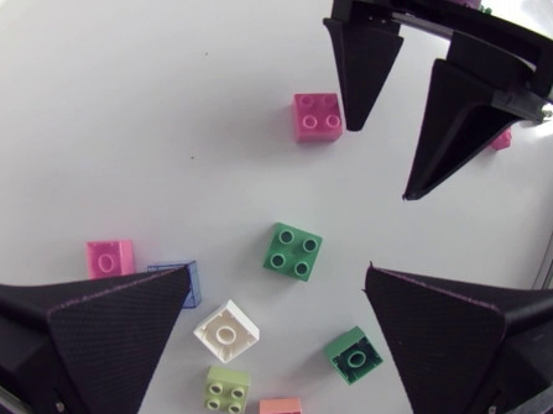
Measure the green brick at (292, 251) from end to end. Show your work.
Physical size ≈ 3.2 cm
Edge pixels: (269, 244), (316, 260)
Size in pixels = sqrt((316 - 269)^2 + (260 - 244)^2) = 50 px
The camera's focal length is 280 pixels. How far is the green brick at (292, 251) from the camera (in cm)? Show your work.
Depth = focal length * physical size / size in pixels = 280 * 3.2 / 50 = 17.9 cm
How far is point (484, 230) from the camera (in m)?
0.204
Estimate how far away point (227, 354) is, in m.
0.169
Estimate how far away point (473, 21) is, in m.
0.079
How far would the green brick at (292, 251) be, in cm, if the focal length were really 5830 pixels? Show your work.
Depth = focal length * physical size / size in pixels = 5830 * 3.2 / 50 = 373.1 cm
